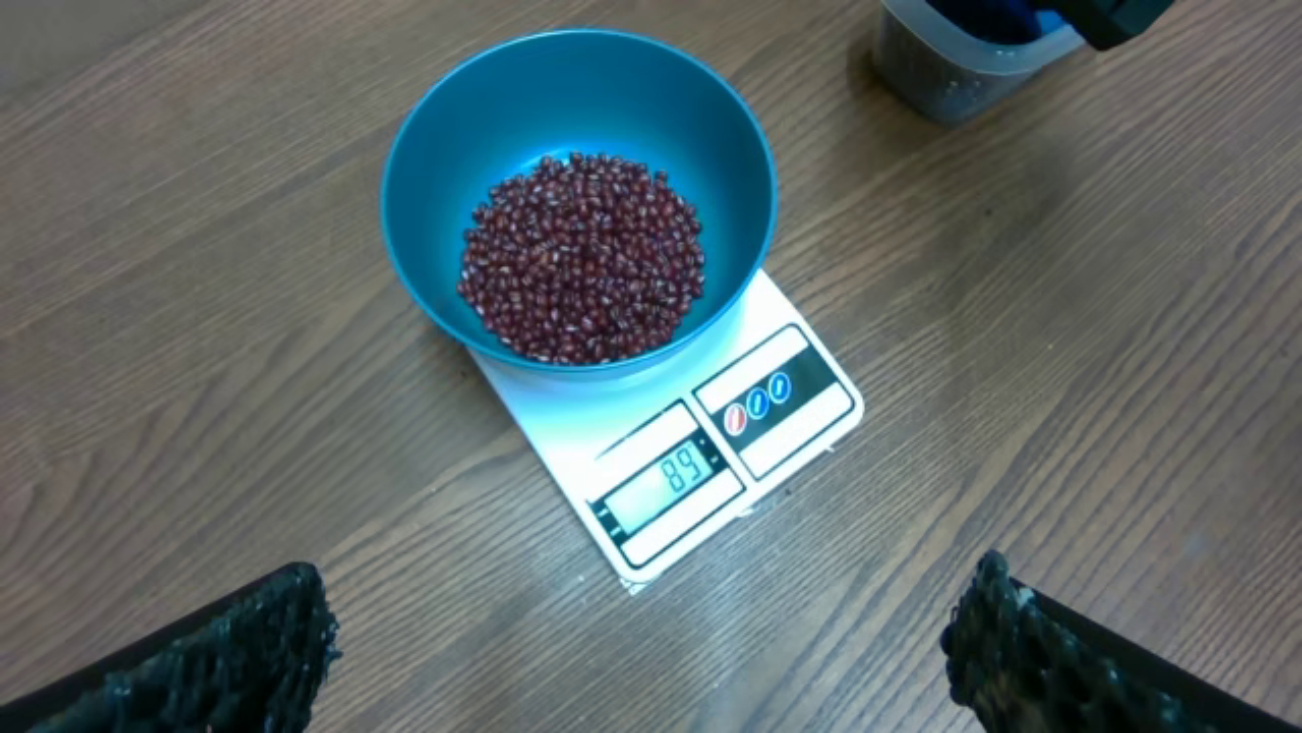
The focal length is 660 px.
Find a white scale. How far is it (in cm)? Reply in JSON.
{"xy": [666, 440], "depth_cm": 32.7}
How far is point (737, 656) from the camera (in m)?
0.312
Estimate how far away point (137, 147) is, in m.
0.402
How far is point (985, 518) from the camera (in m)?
0.337
